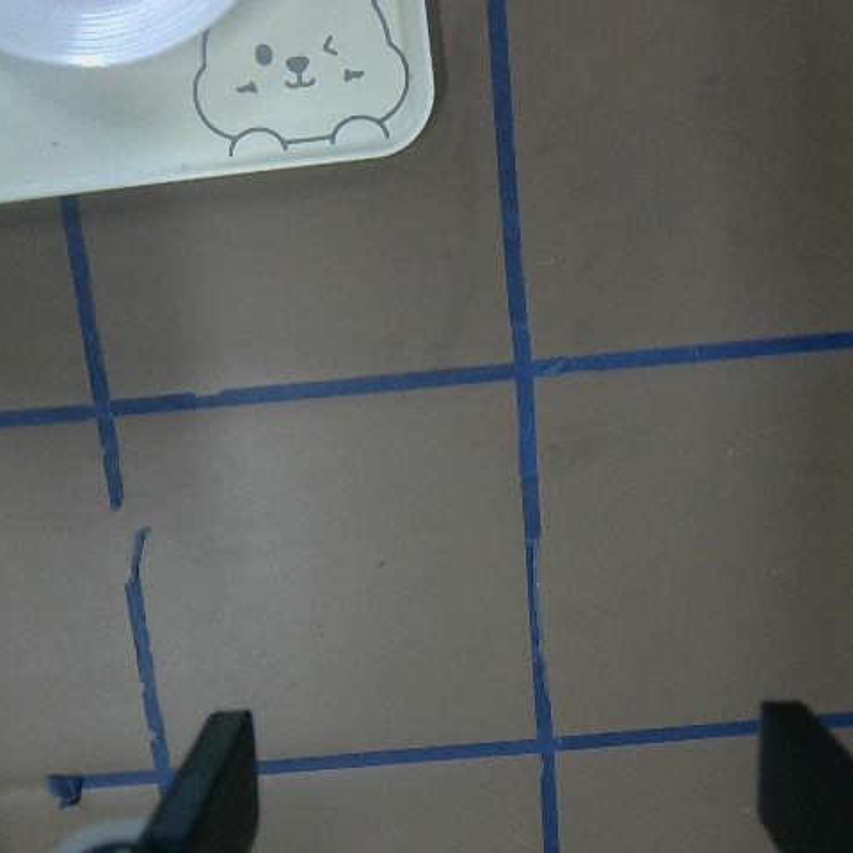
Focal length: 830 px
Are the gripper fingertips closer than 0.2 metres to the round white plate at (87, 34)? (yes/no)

no

